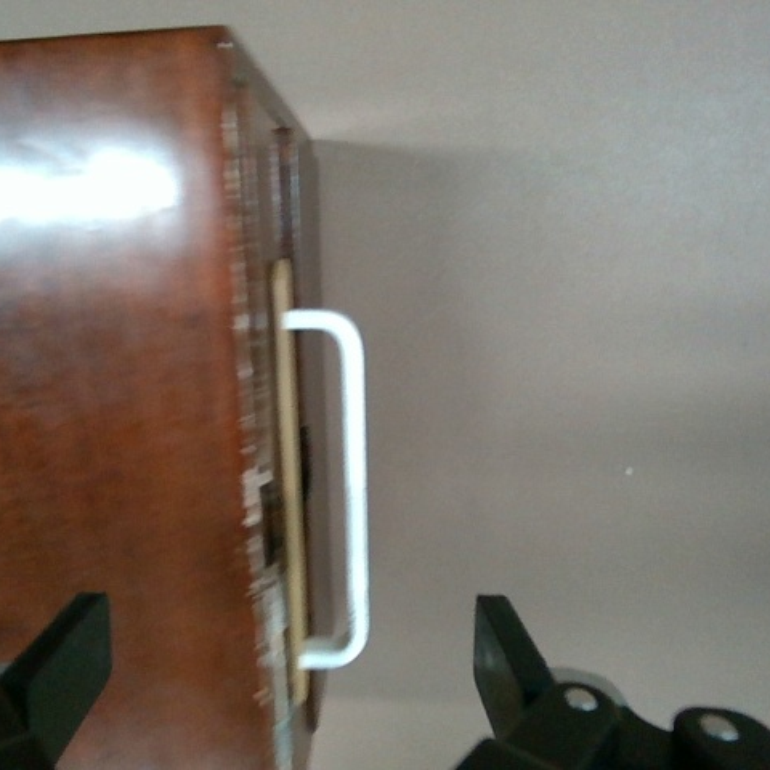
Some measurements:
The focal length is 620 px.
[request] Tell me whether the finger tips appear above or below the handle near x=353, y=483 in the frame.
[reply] below
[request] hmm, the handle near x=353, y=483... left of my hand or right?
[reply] right
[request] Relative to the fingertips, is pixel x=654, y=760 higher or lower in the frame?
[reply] lower
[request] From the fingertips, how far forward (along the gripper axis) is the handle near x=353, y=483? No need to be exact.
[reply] 4 inches
